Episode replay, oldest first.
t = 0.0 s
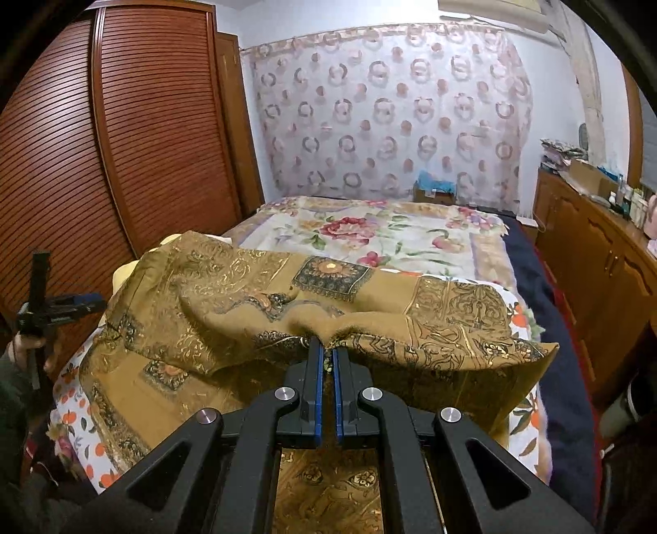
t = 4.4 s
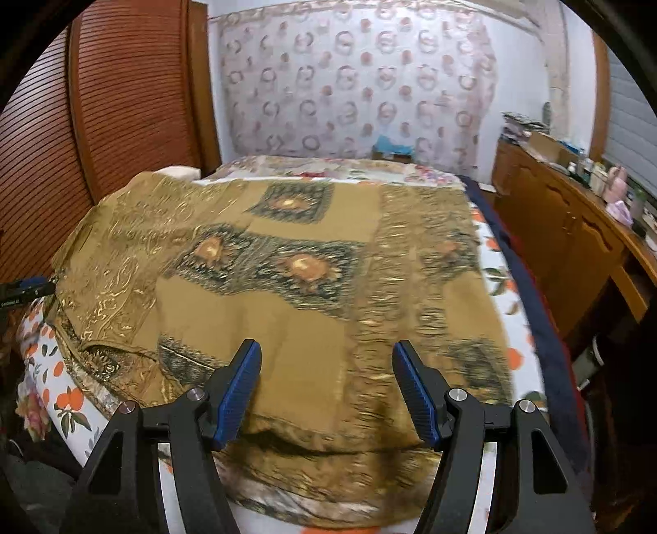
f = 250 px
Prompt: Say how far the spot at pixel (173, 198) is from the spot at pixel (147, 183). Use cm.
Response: 7.0

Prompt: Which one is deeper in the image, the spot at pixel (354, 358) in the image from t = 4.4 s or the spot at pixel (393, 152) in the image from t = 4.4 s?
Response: spot at pixel (393, 152) in the image from t = 4.4 s

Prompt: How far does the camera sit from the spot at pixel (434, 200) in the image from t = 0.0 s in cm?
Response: 161.2

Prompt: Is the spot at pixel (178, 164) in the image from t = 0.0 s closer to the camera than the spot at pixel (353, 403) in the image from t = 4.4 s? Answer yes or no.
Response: no

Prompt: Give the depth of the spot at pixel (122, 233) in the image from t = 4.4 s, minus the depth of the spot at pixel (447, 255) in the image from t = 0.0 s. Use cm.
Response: -57.6

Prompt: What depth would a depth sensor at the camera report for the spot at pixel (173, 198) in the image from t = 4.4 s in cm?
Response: 37.7

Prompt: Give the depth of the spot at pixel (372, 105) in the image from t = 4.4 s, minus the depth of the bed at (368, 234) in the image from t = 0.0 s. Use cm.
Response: 53.2

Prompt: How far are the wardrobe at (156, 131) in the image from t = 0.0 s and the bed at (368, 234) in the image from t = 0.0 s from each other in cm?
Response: 105.0

